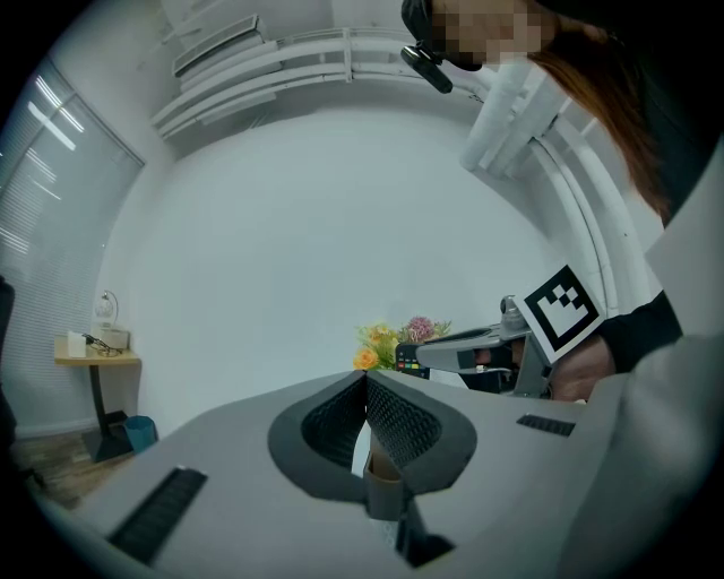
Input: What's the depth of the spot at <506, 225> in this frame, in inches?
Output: The camera is separated from the spot at <506, 225> by 27.9 inches.
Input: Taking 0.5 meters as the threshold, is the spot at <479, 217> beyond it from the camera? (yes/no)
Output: Yes.
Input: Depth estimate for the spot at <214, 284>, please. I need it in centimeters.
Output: The spot at <214, 284> has a depth from the camera of 67.6 centimeters.
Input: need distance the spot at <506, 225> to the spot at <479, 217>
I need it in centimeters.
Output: The vector from the spot at <506, 225> to the spot at <479, 217> has a length of 17.4 centimeters.
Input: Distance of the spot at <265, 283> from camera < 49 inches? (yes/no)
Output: Yes.
